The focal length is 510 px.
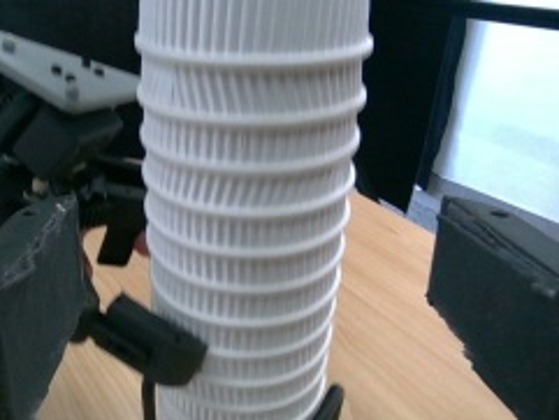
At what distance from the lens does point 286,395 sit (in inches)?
8.03

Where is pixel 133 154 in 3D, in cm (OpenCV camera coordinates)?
(-42.2, -16.0, 141.0)

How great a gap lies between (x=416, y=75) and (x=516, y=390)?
1.495 meters

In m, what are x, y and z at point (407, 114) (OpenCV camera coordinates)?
(0.368, -0.281, 1.536)

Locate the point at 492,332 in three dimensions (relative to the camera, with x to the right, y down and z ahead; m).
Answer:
(0.034, 0.020, 0.086)

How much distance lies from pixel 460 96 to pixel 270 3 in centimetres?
194.3

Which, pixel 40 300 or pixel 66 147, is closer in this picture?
pixel 40 300

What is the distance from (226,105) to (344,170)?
0.163 feet

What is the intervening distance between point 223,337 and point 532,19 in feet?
4.104

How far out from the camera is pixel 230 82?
140 millimetres

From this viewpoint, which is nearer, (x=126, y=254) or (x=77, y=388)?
(x=126, y=254)

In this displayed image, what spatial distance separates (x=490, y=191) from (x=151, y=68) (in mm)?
1969

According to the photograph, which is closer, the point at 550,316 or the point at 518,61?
the point at 550,316

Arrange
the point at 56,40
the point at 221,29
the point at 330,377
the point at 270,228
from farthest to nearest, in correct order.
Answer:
the point at 56,40, the point at 330,377, the point at 270,228, the point at 221,29

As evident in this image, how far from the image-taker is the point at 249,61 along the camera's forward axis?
136mm

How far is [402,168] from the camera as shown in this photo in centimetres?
161.1

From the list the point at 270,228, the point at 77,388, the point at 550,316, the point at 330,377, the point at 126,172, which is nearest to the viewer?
the point at 550,316

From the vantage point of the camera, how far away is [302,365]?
0.201 meters

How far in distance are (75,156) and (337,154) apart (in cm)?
11.2

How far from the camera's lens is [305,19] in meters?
0.137

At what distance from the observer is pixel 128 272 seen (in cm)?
51.1

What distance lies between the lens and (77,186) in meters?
0.223

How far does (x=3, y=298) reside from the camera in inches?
2.49
